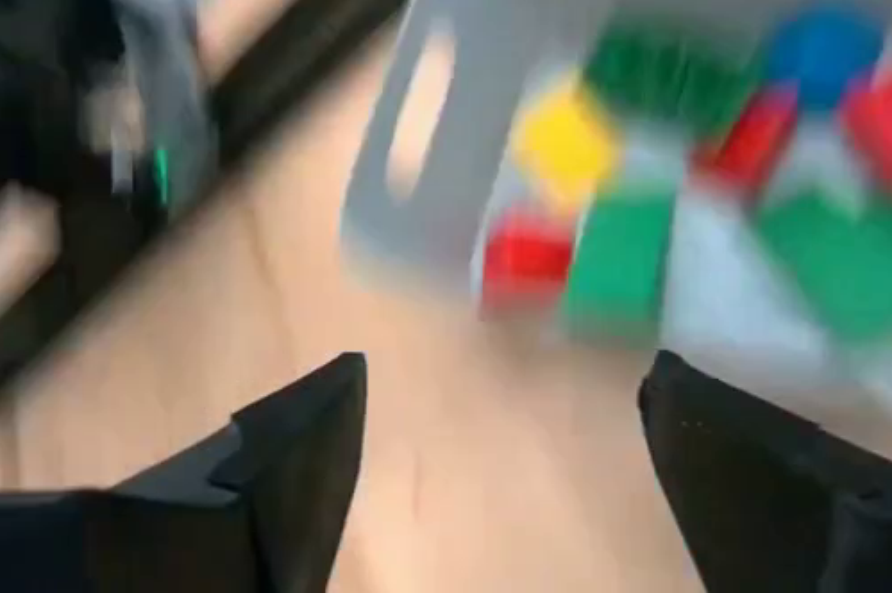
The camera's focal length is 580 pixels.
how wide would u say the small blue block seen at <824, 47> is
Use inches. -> approximately 1.2 in
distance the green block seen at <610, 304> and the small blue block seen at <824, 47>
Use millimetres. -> approximately 115 mm
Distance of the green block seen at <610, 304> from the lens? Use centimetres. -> approximately 19.9 cm
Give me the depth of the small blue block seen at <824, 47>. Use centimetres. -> approximately 19.7 cm
